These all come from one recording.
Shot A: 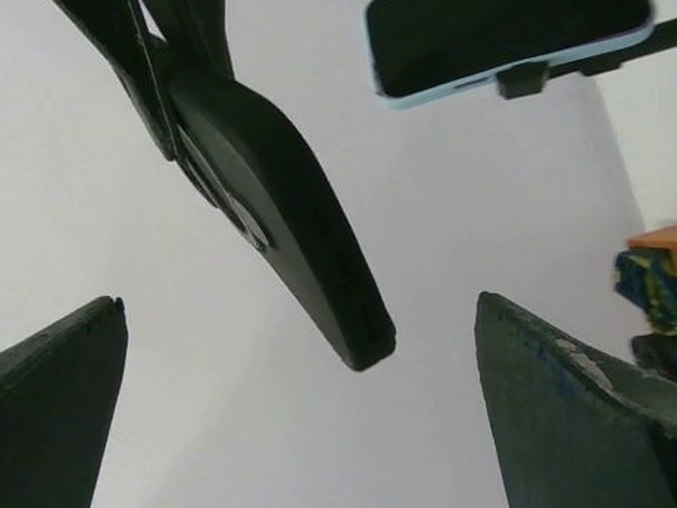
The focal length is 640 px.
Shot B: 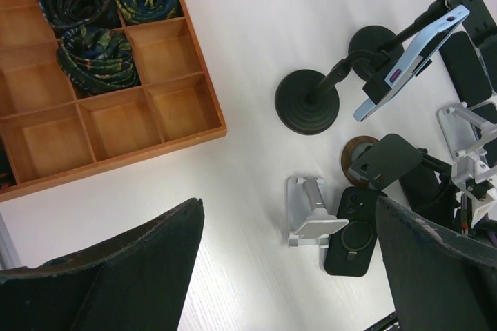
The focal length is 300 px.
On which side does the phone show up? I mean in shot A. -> right
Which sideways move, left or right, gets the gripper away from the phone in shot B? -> left
